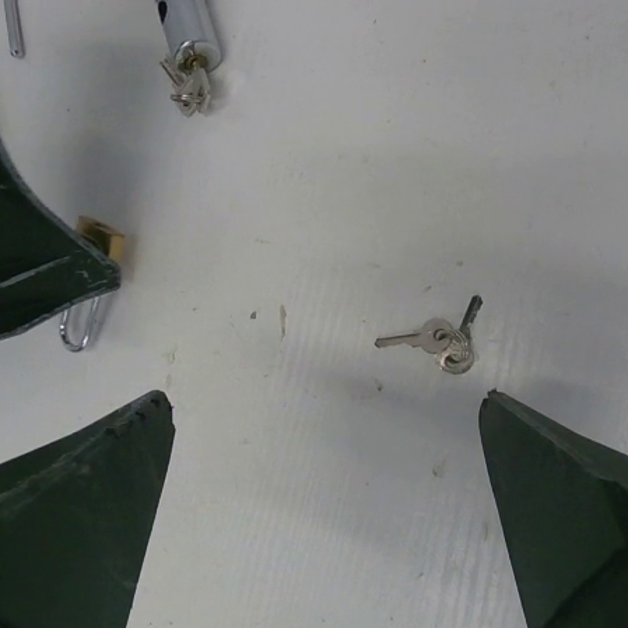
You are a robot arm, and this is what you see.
| required lateral move for the key seen at (434, 336) | right |
| jaw tips to the key seen at (434, 336) forward along the gripper's pointing direction (cm) | 6 |
